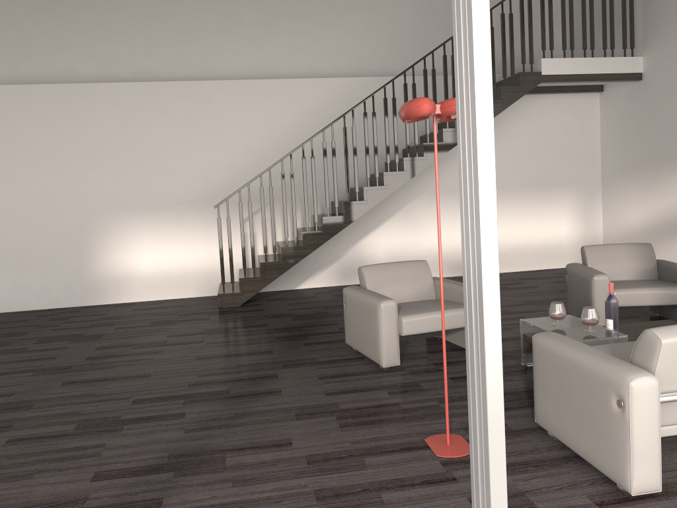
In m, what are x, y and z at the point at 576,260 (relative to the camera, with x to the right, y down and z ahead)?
(3.73, 0.46, 9.18)

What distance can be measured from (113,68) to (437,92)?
16.0ft

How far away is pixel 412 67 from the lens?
7578 millimetres

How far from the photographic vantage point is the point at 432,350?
489cm

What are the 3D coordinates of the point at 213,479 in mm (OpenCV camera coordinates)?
(-605, 1206, 2844)

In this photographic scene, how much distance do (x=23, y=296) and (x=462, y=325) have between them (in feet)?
20.3

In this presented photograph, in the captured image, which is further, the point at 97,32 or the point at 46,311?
the point at 97,32

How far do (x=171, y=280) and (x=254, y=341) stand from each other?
10.1ft

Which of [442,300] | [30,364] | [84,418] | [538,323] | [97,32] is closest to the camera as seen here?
[442,300]

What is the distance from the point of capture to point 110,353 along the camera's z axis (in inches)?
211

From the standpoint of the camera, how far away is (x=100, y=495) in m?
2.75

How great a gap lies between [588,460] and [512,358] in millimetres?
1830

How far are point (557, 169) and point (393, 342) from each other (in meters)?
5.79

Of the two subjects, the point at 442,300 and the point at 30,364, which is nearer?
the point at 442,300

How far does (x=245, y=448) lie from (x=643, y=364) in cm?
202

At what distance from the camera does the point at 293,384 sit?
13.8 feet

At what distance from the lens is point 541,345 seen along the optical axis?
3099mm

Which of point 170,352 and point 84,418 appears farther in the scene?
point 170,352

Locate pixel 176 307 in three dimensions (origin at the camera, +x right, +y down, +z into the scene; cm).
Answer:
(-208, 98, 750)

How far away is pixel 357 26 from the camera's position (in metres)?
9.41

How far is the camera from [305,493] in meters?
2.67

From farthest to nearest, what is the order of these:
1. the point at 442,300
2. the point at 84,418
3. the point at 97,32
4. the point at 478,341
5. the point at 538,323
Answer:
the point at 97,32 → the point at 538,323 → the point at 84,418 → the point at 442,300 → the point at 478,341

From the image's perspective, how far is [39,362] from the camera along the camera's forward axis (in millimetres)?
5181
